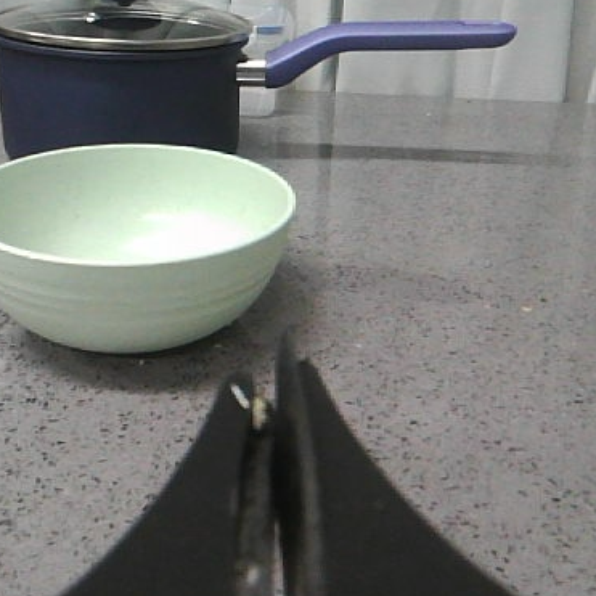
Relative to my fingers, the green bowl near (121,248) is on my left.
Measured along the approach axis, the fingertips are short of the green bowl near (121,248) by 24.2 centimetres.
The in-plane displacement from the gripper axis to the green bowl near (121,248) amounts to 6.6 centimetres left and 7.3 centimetres down.
